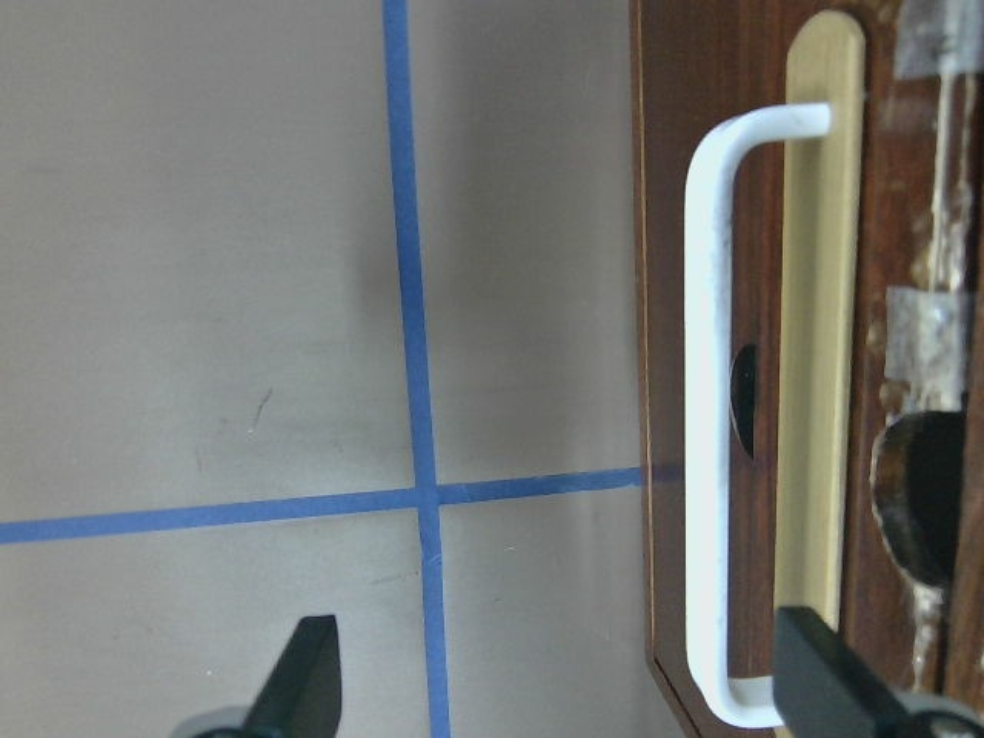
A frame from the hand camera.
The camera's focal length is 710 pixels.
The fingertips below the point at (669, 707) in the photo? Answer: No.
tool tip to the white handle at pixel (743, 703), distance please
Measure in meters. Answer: It's 0.078 meters.
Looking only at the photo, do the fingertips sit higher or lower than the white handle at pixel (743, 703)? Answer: In the photo, the fingertips appear higher than the white handle at pixel (743, 703).
